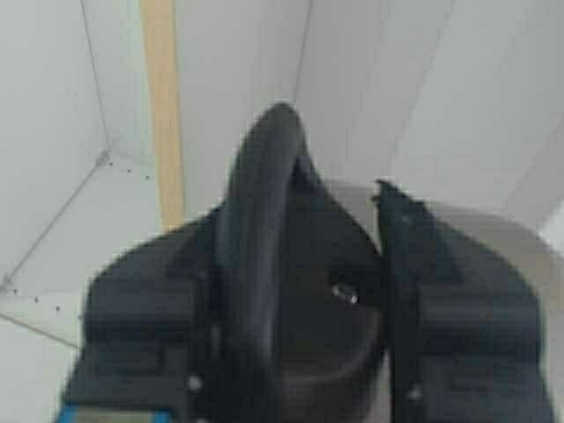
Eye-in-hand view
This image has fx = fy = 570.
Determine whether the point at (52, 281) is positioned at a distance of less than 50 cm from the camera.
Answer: no
